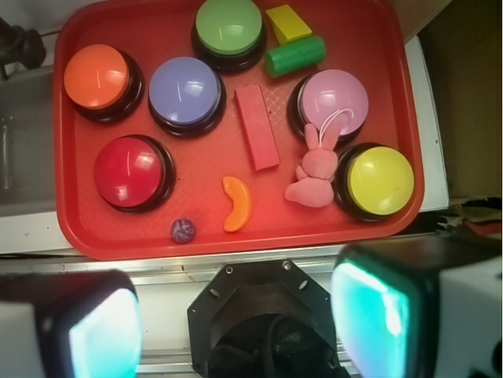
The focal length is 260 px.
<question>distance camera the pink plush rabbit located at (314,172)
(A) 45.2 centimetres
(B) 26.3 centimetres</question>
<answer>(B) 26.3 centimetres</answer>
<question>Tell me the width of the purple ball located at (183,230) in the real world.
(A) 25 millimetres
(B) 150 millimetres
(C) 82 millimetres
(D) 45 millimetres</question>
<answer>(A) 25 millimetres</answer>
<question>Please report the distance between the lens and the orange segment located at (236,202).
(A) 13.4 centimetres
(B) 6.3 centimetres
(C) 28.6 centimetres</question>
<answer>(C) 28.6 centimetres</answer>
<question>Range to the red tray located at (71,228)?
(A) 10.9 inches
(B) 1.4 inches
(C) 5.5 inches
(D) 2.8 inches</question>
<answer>(A) 10.9 inches</answer>
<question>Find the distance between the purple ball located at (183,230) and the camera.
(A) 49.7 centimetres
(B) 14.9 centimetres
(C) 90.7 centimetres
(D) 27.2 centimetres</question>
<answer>(D) 27.2 centimetres</answer>
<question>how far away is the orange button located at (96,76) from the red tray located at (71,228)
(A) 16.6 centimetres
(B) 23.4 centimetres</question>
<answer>(A) 16.6 centimetres</answer>
